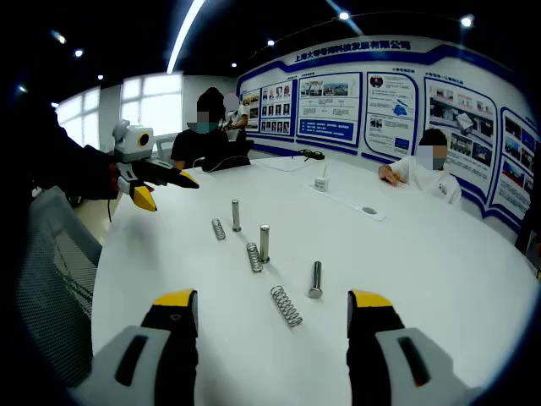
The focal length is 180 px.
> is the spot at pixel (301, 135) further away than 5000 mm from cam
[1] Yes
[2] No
2
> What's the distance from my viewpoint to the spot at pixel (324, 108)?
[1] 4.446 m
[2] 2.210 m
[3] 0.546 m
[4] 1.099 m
2
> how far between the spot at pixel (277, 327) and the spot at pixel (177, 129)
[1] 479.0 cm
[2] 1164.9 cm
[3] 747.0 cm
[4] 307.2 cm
1
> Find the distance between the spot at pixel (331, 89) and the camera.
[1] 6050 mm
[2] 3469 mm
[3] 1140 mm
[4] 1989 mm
4
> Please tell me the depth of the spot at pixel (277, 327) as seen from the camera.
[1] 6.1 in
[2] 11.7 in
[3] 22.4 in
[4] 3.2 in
1
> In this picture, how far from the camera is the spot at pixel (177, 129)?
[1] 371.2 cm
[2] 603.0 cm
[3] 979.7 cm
1
